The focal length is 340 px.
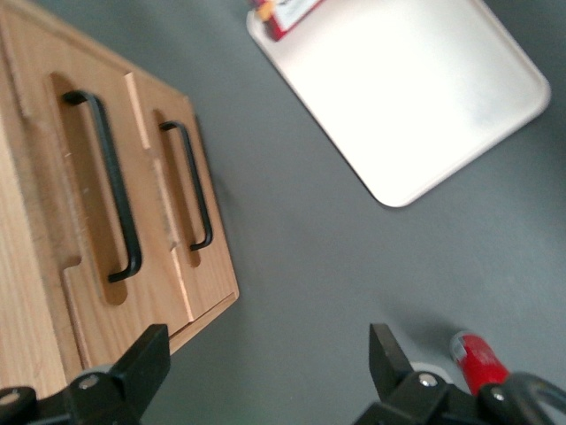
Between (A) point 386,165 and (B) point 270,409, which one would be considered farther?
(B) point 270,409

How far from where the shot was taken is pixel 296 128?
52.9 centimetres

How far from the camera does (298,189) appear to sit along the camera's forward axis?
1.757 feet

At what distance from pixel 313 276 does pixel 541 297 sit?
32.3 centimetres

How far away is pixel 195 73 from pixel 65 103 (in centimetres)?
29.9

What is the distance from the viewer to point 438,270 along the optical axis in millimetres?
500

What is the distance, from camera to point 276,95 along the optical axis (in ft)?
1.746

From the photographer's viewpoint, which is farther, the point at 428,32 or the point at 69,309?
the point at 428,32

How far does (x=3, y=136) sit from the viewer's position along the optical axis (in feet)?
0.778

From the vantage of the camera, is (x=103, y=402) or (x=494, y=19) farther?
(x=494, y=19)

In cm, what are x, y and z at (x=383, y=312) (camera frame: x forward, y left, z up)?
(52.1, -14.7, -15.4)

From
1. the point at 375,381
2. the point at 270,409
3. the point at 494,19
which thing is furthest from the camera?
the point at 270,409

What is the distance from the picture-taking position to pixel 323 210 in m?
0.530

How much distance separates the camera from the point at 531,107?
458 mm

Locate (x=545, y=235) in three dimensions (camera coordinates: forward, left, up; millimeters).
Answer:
(467, -357, -32)

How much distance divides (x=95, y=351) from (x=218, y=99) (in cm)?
41.3

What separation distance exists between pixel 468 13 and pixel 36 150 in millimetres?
540

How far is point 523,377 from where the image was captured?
0.107 meters

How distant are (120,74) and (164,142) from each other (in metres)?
0.090

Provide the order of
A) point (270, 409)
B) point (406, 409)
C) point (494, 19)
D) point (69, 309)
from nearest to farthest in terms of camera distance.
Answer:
point (406, 409) → point (69, 309) → point (494, 19) → point (270, 409)

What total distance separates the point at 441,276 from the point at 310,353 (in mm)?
237

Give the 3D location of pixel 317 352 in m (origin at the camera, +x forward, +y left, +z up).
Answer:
(0.547, -0.049, -0.225)

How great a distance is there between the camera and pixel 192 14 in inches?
21.73
